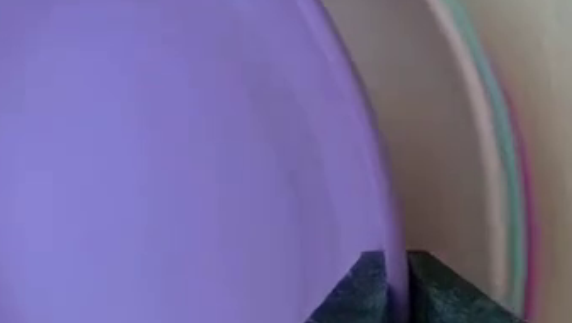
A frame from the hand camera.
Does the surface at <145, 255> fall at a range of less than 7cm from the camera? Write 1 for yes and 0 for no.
0
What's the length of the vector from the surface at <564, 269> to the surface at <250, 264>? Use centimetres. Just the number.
7.5
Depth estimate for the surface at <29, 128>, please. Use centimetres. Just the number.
17.0
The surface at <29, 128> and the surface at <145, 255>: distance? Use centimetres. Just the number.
5.2
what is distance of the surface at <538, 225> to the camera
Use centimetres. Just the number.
12.5
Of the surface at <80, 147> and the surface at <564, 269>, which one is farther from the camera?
surface at <80, 147>
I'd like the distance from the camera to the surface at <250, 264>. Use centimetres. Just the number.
13.7
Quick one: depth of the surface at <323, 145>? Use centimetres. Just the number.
11.5
